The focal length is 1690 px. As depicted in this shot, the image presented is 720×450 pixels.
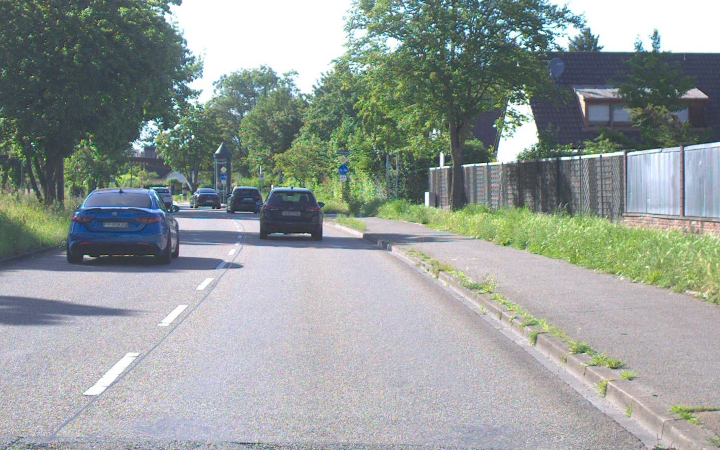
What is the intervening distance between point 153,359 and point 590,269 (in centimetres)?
1453

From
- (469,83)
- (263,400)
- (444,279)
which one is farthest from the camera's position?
(469,83)

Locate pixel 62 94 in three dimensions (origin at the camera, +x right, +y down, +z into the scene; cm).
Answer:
(-1004, -437, 5666)

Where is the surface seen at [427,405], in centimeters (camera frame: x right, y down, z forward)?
(49, 130, 1222)

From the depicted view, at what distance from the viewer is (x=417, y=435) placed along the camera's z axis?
421 inches

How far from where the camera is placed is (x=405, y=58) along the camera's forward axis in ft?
188

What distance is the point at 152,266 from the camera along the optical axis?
30.9m

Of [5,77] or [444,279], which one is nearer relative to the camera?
[444,279]

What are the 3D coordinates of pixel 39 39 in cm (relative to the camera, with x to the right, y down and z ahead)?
(-993, -571, 5194)

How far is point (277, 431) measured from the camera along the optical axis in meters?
10.8

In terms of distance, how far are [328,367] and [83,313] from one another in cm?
567

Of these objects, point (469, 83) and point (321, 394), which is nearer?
point (321, 394)

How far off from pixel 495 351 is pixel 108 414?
5917mm

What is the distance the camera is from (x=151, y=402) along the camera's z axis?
1202 cm

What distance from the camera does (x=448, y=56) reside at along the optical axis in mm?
56254

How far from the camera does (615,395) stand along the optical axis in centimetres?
1247

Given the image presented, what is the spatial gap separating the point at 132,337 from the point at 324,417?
232 inches

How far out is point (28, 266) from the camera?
98.2ft

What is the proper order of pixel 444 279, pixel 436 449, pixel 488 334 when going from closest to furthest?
pixel 436 449
pixel 488 334
pixel 444 279

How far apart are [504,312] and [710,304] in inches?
97.4

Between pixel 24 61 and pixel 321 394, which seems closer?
pixel 321 394

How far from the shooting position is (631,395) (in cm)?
1205

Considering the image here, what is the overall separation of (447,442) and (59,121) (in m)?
40.8
